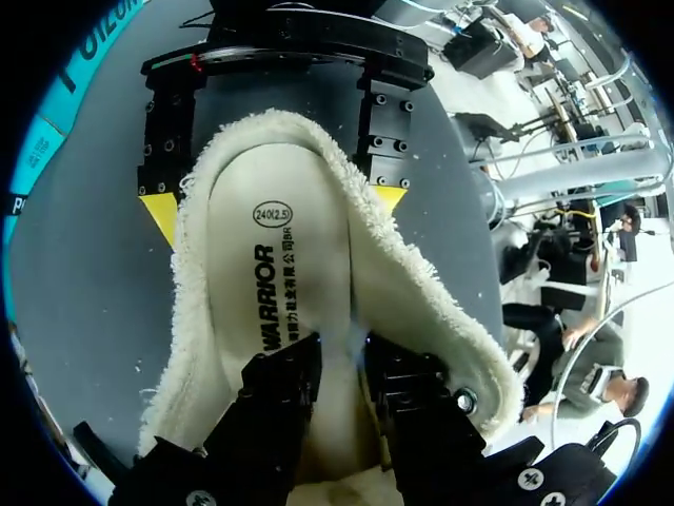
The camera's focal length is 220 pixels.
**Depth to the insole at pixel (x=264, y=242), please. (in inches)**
3.8in

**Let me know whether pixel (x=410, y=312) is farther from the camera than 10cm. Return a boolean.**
false

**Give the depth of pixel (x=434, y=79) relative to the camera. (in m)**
1.120m

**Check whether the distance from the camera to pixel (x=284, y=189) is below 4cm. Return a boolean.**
false

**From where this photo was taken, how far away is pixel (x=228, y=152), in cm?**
8.0cm

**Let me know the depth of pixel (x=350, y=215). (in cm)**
9.5cm

